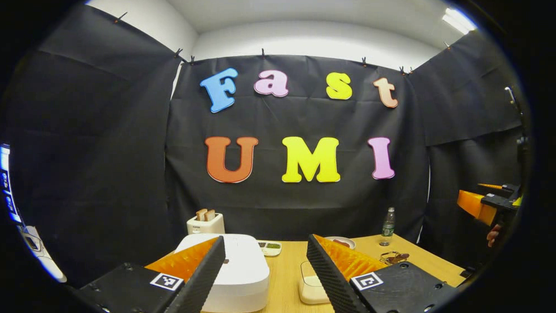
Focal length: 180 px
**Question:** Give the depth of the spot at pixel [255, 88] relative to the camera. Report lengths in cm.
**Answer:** about 106.8 centimeters

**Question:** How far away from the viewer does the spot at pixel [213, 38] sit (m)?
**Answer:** about 1.532 meters

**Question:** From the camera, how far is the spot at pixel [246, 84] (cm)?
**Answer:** about 107.0 centimeters

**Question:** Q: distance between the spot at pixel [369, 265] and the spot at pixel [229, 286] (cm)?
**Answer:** about 27.0 centimeters

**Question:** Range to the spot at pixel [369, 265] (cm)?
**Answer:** about 8.1 centimeters

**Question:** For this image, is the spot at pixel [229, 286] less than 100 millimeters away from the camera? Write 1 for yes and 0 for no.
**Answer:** 0

